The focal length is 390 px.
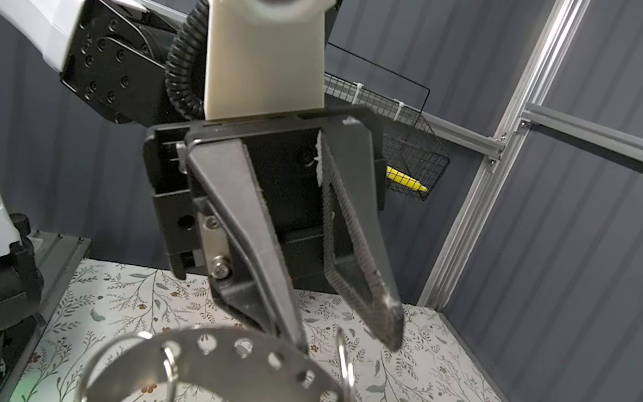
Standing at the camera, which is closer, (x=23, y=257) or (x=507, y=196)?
(x=23, y=257)

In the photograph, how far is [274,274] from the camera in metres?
0.117

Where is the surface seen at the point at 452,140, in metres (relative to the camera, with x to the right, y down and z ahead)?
(0.271, -0.117, 0.791)

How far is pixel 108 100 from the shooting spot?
25.1 centimetres

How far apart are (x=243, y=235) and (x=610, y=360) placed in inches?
26.56

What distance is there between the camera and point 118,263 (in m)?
0.745

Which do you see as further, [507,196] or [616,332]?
[507,196]

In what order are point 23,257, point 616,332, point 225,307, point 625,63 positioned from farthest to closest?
point 625,63, point 616,332, point 23,257, point 225,307

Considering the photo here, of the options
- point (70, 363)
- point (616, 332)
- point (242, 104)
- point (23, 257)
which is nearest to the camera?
point (242, 104)

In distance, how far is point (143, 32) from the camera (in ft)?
0.811

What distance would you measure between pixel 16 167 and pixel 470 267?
0.870 meters

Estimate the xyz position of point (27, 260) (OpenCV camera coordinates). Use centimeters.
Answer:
(-27.8, 5.3, 39.9)

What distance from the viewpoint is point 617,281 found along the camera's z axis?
57.6 centimetres

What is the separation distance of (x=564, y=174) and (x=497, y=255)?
20.7cm

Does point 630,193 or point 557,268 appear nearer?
point 630,193

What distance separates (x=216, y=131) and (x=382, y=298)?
0.092 m

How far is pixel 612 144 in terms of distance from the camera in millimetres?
602

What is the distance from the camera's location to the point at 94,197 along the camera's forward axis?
2.284 ft

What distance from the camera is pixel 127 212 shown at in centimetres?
71.7

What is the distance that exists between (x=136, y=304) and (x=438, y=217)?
60.9 cm

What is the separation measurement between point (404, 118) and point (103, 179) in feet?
1.745

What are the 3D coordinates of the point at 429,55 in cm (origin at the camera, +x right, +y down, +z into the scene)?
(20.7, -25.9, 73.5)

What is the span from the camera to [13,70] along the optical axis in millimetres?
610
